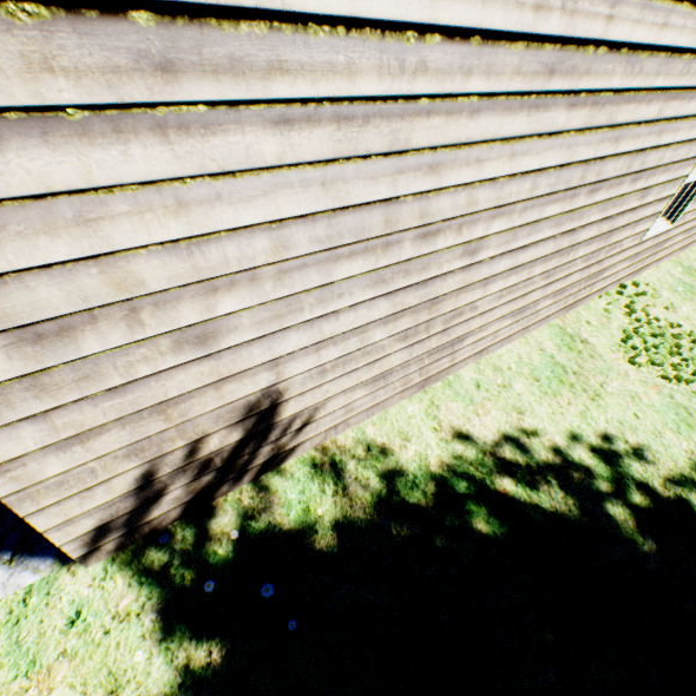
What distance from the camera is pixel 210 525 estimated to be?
294 cm

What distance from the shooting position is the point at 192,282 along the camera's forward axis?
66.1 inches

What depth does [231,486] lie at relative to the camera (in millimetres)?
3084

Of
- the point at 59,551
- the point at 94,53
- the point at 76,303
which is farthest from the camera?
the point at 59,551

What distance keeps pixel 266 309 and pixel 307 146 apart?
2.73ft

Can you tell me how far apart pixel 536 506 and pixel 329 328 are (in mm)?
2538

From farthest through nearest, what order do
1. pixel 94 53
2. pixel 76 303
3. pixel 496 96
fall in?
pixel 496 96
pixel 76 303
pixel 94 53

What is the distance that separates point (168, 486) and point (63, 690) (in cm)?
122

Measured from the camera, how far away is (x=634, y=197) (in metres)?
4.13

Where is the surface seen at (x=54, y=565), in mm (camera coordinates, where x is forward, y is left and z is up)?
(2629, 2060, -1530)

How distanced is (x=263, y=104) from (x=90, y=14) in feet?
1.76

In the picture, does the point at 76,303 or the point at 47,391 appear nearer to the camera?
the point at 76,303

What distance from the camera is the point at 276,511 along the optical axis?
3.08 m

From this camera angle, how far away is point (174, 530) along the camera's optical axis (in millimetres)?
2884

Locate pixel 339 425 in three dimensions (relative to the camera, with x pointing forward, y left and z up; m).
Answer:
(3.52, 0.08, -0.72)

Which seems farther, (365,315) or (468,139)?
(365,315)

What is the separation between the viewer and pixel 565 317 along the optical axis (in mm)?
5493

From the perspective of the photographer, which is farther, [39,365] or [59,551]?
[59,551]

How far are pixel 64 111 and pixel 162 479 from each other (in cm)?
213

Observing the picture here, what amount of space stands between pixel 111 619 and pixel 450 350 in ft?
11.3

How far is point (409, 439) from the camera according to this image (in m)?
3.72

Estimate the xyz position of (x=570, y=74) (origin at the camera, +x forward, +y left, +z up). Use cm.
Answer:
(225, -132, 162)

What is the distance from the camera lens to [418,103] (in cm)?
176
